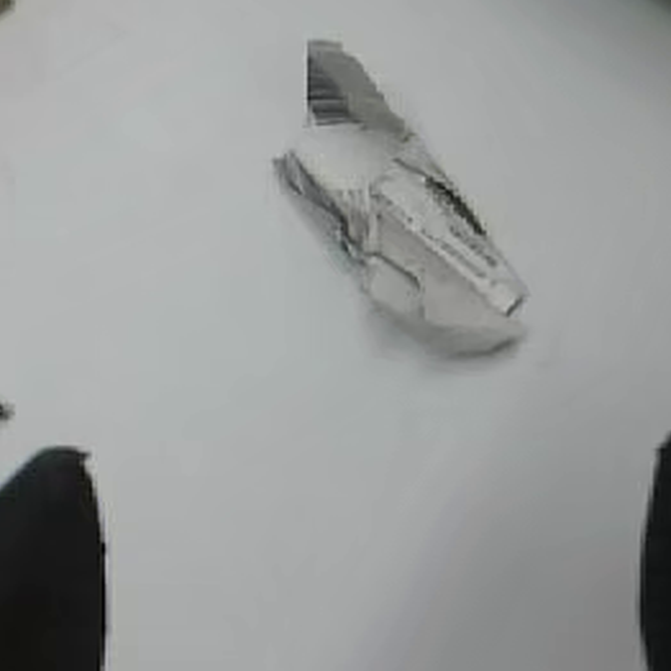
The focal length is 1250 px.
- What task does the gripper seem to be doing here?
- Picking up a crumpled wrapper
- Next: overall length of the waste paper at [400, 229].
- Along its longest axis, the waste paper at [400, 229] measures 0.083 meters.
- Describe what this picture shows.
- A crumpled, torn piece of paper or wrapper with some printing lies on a plain pale surface, with two dark gripper fingers at the lower edges.
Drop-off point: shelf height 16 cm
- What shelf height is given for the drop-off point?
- The shelf height given for the drop-off point is 16 cm.
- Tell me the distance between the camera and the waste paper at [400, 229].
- The distance between the lens and the waste paper at [400, 229] is 0.337 meters.
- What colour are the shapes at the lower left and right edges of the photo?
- Black
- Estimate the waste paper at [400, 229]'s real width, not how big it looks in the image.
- A grasp on the waste paper at [400, 229] requires a jaw opening of about 0.035 meters.
